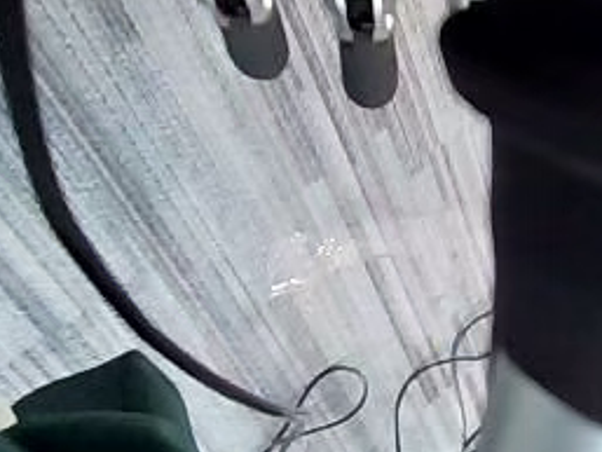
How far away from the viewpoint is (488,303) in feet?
3.271

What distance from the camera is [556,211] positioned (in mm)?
60

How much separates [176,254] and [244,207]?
3.24 inches

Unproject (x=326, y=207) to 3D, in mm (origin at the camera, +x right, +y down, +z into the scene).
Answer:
(32, -22, 829)

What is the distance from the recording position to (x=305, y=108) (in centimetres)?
76.9

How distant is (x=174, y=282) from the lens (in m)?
0.769

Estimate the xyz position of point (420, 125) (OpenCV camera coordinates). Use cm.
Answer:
(14.5, -12.3, 84.8)

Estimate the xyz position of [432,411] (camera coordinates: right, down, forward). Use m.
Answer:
(0.189, 0.265, 1.015)

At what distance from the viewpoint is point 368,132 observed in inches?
32.25

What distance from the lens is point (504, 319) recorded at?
70 mm

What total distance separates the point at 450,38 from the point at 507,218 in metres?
0.019

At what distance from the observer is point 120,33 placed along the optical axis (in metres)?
0.644

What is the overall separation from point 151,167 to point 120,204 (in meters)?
0.044

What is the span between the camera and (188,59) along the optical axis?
26.90 inches

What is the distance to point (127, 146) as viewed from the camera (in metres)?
0.687

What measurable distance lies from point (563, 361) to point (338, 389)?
0.883 metres

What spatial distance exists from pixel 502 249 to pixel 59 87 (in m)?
0.622

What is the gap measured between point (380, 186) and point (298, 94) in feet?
0.531
